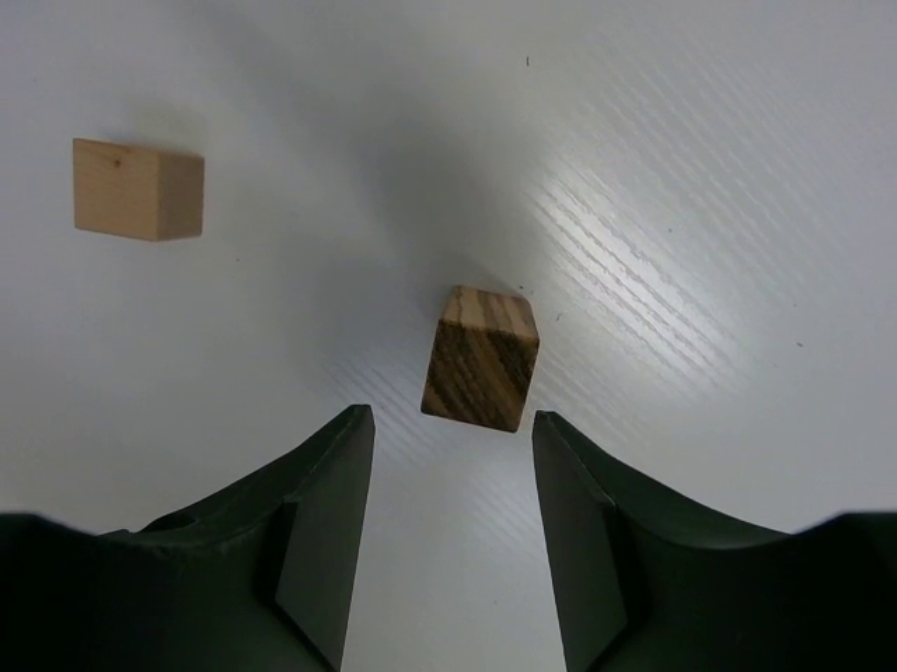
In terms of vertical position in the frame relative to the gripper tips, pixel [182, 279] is further up.
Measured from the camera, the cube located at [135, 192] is 0.179 m away.
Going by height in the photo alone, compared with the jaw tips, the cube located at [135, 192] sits higher.
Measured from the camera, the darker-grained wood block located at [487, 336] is 0.149 m away.
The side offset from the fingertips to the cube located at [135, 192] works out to 0.103 m left.
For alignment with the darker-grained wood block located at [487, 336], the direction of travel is right.
